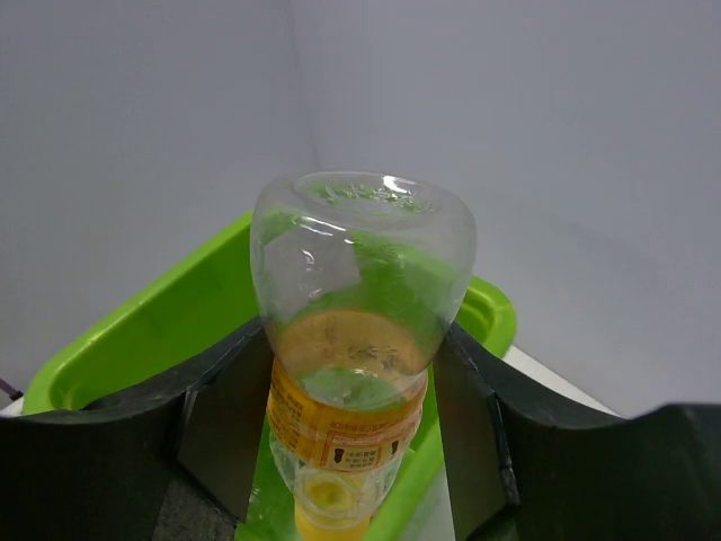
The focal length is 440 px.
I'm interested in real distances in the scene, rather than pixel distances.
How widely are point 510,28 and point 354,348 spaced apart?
0.48 meters

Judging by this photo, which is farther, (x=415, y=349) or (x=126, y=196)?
(x=126, y=196)

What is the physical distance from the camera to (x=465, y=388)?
0.306 ft

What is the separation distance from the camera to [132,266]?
2.423 feet

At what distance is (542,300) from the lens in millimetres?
670

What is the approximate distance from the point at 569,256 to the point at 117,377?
540 mm

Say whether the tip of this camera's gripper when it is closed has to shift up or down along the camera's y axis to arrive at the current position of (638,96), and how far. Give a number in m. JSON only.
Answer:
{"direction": "up", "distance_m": 0.185}

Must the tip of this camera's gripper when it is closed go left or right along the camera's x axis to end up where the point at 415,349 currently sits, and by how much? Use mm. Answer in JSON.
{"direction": "right", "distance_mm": 19}

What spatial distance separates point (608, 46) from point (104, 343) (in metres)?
0.53

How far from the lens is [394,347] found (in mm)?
123

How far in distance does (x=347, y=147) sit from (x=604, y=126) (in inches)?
18.46

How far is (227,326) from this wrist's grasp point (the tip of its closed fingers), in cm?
35.9

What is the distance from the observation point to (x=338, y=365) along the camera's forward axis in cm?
12.2

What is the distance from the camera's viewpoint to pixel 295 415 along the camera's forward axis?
0.413 feet

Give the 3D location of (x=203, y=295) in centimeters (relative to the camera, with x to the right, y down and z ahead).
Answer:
(-16.5, 2.8, 43.6)

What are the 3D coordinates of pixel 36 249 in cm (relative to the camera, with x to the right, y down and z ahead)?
(-47.5, -2.5, 62.1)

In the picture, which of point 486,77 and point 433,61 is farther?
point 433,61

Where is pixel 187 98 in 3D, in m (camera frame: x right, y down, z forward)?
(-0.281, -0.259, 0.674)

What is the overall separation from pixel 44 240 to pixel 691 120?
31.40 inches

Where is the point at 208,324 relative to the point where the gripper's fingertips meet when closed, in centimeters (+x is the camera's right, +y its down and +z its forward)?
(-15.9, 3.9, 30.2)

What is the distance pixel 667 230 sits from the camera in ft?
1.55

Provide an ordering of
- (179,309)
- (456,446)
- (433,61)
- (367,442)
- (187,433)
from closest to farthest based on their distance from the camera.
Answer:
(187,433)
(456,446)
(367,442)
(179,309)
(433,61)

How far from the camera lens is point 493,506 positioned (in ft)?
0.24

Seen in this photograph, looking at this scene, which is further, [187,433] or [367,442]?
[367,442]

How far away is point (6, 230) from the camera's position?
0.58 m

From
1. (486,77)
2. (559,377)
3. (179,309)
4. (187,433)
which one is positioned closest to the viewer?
(187,433)

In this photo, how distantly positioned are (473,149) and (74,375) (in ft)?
1.71
